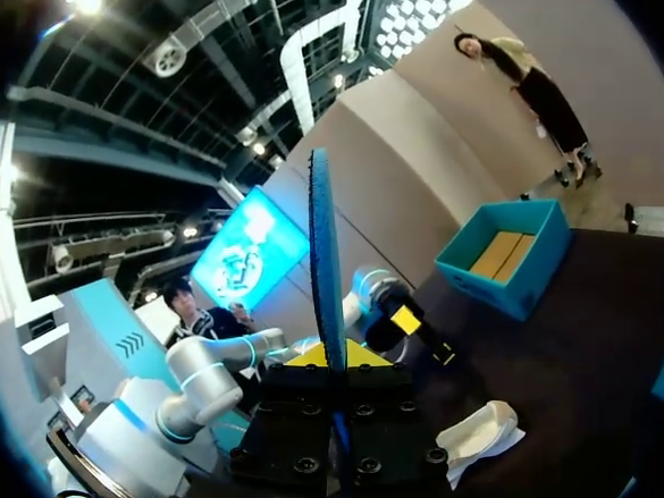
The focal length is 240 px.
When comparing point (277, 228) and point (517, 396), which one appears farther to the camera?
point (277, 228)

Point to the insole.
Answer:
[326, 246]

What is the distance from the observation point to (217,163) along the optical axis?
6030 millimetres

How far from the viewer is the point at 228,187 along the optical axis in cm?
614.9

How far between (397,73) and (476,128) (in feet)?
2.829

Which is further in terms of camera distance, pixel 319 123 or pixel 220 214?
pixel 220 214

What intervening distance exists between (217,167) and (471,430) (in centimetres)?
737.5

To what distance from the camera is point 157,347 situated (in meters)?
1.955

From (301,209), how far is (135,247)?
6.011 metres

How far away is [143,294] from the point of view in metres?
5.315

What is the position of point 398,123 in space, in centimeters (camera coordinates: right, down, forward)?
(51.3, -98.4, 162.6)

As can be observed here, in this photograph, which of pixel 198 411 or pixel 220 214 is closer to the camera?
pixel 198 411

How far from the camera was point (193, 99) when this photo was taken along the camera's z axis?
3695 mm

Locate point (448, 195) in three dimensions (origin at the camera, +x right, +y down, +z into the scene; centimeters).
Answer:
(90.1, -41.7, 166.3)

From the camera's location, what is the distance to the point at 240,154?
627.0cm

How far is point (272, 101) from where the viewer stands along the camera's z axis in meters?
5.207

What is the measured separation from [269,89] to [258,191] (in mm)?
5217

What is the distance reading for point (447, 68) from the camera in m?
1.414
